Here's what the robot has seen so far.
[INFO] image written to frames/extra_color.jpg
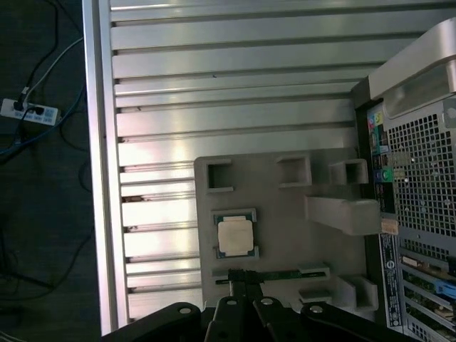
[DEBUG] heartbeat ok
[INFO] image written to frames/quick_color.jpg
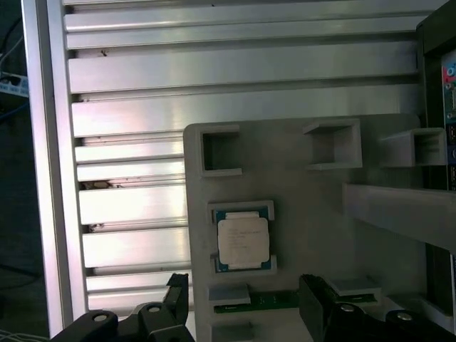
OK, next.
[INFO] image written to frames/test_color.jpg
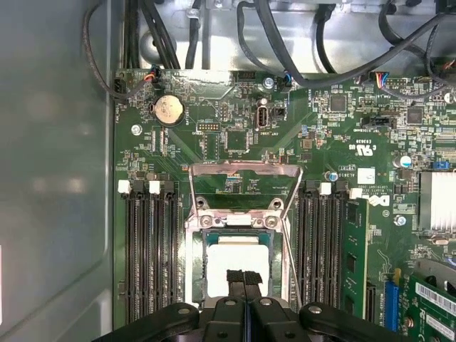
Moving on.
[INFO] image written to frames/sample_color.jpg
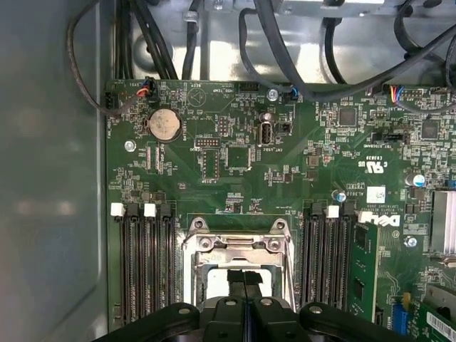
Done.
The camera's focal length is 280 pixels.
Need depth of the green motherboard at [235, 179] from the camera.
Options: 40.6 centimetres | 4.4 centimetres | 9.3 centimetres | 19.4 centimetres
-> 19.4 centimetres
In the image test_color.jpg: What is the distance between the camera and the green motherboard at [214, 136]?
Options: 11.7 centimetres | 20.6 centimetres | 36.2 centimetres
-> 20.6 centimetres
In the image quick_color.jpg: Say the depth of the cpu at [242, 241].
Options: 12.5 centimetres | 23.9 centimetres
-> 23.9 centimetres
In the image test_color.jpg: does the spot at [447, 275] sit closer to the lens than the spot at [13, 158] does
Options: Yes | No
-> No
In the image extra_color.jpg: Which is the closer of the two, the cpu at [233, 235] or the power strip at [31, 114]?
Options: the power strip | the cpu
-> the cpu
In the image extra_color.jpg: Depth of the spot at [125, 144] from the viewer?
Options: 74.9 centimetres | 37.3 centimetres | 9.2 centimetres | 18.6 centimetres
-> 37.3 centimetres
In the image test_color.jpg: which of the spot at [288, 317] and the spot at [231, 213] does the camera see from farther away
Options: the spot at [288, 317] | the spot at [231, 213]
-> the spot at [231, 213]
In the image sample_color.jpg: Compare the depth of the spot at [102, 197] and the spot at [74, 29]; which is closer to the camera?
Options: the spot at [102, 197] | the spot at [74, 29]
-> the spot at [74, 29]
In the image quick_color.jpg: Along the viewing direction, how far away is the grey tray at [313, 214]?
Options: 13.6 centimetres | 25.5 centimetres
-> 25.5 centimetres
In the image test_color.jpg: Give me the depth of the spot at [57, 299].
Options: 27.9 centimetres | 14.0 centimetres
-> 14.0 centimetres
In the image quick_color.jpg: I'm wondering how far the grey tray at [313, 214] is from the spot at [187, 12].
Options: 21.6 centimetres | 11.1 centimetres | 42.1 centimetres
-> 21.6 centimetres
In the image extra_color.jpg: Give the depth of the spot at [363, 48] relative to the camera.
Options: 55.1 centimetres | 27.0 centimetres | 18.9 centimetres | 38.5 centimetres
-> 38.5 centimetres
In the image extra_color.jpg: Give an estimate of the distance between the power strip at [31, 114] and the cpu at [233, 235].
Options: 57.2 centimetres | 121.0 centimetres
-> 121.0 centimetres
